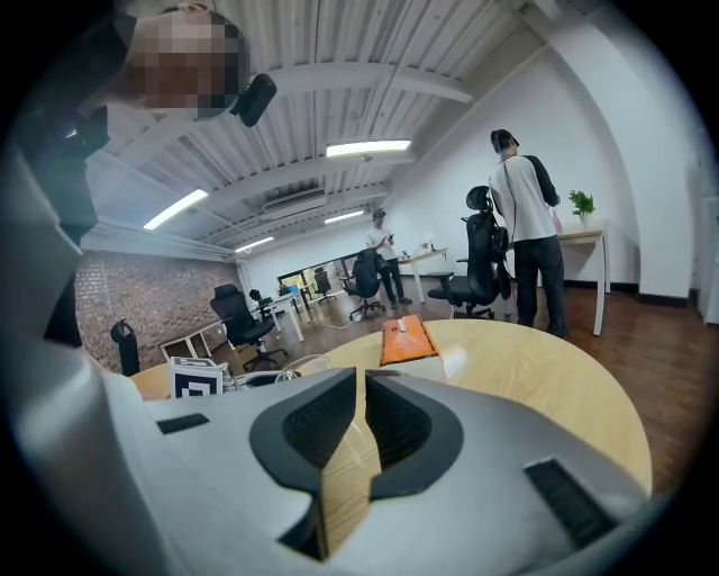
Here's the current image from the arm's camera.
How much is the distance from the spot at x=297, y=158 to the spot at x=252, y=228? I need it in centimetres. 244.6 cm
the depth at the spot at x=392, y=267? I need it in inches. 113.0 in
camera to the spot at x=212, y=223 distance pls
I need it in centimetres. 317.8 cm
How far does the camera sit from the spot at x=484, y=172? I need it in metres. 1.837 m
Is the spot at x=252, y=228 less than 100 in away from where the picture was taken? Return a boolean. false
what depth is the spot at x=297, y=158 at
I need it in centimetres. 237.4 cm
